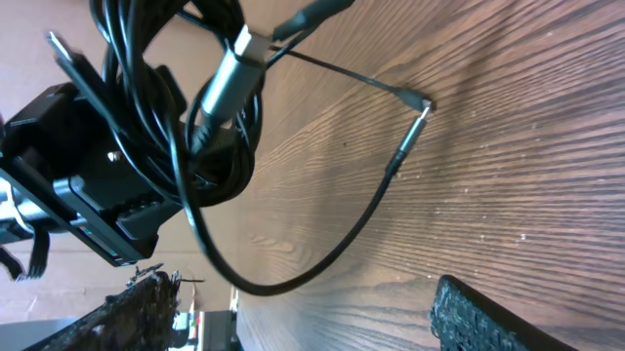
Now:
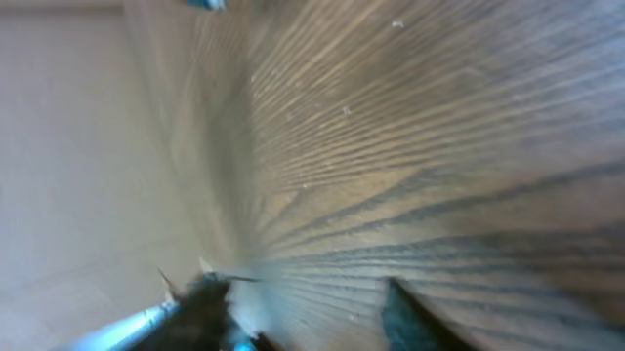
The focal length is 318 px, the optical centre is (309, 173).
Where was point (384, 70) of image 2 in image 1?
[596, 226]
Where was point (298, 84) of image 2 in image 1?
[467, 190]
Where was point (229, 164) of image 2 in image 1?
[327, 215]
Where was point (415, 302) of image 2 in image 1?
on the gripper
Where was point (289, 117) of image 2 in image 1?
[440, 211]
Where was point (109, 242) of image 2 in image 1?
[162, 232]
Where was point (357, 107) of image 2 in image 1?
[543, 241]
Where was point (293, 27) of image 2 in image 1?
[484, 145]
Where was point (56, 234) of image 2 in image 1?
hidden
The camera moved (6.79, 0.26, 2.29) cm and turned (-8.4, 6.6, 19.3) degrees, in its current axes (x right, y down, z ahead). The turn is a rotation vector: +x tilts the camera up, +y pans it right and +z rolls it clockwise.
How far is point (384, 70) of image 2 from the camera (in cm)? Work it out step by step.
Same point in image 1: (596, 226)
Lens distortion: small
Corrected for the turn = (596, 226) rotated by (8.4, -6.6, -19.3) degrees = (532, 93)
Disparity in x = 532 - 384 = 148 px
Pixels from centre = 532 - 309 = 223 px
Depth = (focal length * move right - pixels from centre * move ahead) / disparity = (318 * 6.79 - 223 * 2.29) / 148 = (2159.22 - 510.67) / 148 = 1648.55 / 148 = 11.1 cm
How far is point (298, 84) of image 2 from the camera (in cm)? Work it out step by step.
Same point in image 1: (467, 190)
Lens distortion: small
Corrected for the turn = (467, 190) rotated by (8.4, -6.6, -19.3) degrees = (415, 99)
Disparity in x = 415 - 298 = 117 px
Pixels from centre = 415 - 309 = 106 px
Depth = (focal length * move right - pixels from centre * move ahead) / disparity = (318 * 6.79 - 106 * 2.29) / 117 = (2159.22 - 242.74) / 117 = 1916.48 / 117 = 16.4 cm
